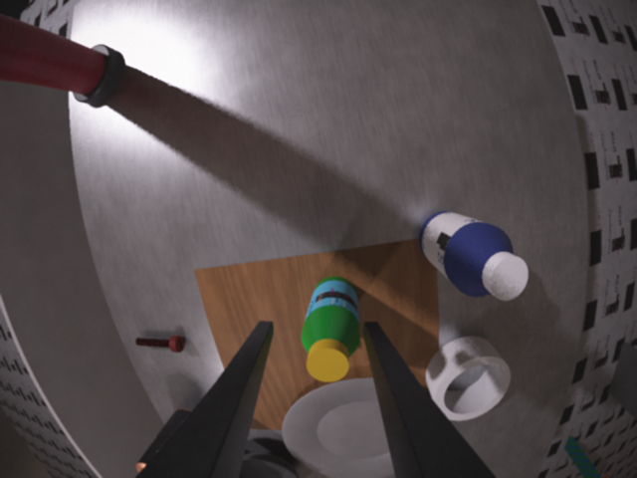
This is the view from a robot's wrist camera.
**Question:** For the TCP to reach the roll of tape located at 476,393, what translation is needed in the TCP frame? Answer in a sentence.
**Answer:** Shift 20.6 cm to the right, 18.3 cm down and 13.7 cm forward.

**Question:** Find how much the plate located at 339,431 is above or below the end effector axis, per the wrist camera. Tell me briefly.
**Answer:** 26.1 cm down in the wrist view.

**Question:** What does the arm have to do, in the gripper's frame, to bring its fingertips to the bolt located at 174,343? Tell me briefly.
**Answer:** 18.7 cm to the left, 12.1 cm down and 17.1 cm forward.

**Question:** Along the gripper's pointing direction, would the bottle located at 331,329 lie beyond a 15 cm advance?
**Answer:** No

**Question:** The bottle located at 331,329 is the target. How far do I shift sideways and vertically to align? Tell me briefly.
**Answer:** About 1.0 cm to the right and 3.4 cm down.

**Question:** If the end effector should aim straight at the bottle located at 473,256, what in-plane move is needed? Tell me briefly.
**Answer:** Roughly 10.8 cm to the right and 2.6 cm up.

